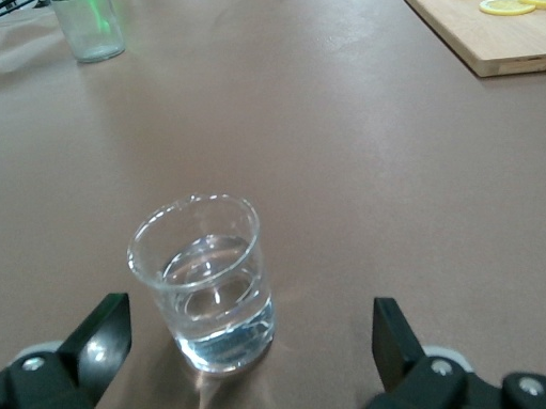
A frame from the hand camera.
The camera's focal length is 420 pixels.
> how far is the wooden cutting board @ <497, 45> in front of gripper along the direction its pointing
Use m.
0.232
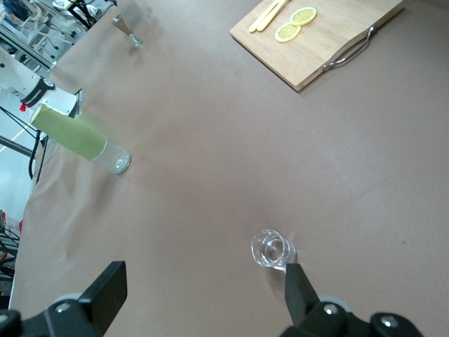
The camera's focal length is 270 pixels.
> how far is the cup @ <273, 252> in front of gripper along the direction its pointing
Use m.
0.238
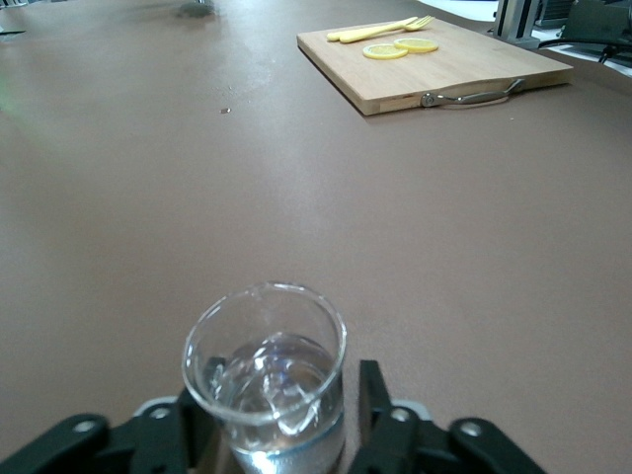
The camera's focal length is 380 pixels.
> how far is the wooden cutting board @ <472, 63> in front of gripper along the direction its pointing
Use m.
0.296
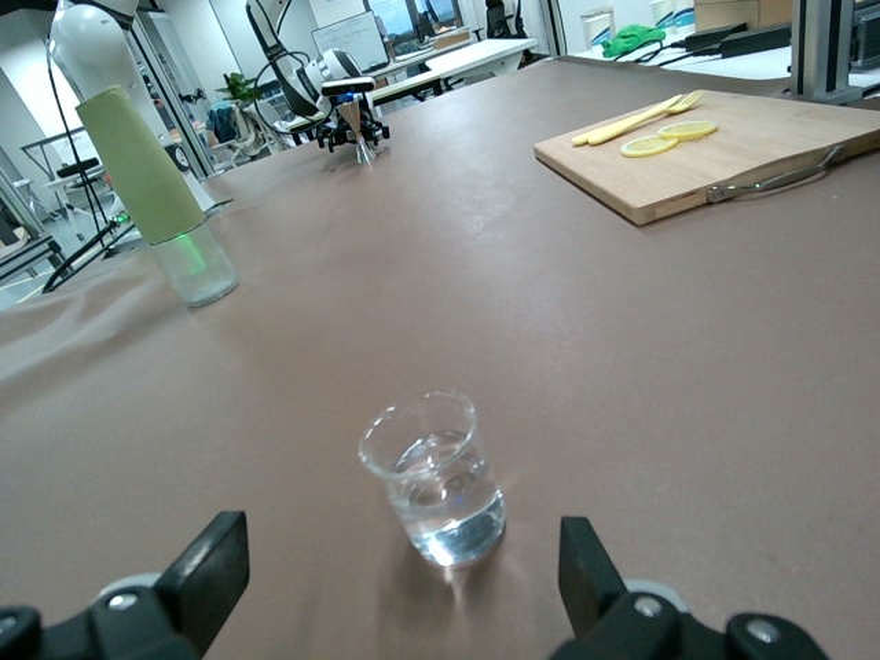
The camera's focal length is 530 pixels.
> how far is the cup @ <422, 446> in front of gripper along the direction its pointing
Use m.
0.074
